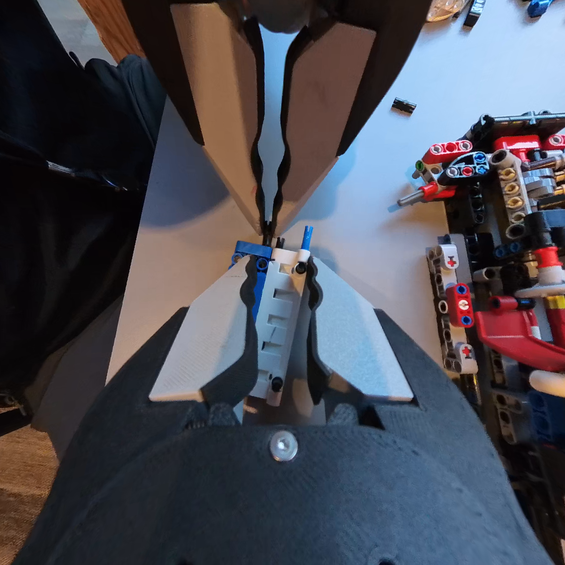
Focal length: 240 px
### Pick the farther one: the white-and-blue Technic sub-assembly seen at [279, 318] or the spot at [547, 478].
My answer is the white-and-blue Technic sub-assembly seen at [279, 318].

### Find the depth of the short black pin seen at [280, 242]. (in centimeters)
Close to 15.4 cm.

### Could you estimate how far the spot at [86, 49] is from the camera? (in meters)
Maybe 1.041 m.

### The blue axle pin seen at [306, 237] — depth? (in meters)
About 0.145 m.

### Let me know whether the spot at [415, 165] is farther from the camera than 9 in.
No.

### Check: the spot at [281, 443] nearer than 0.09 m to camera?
Yes.

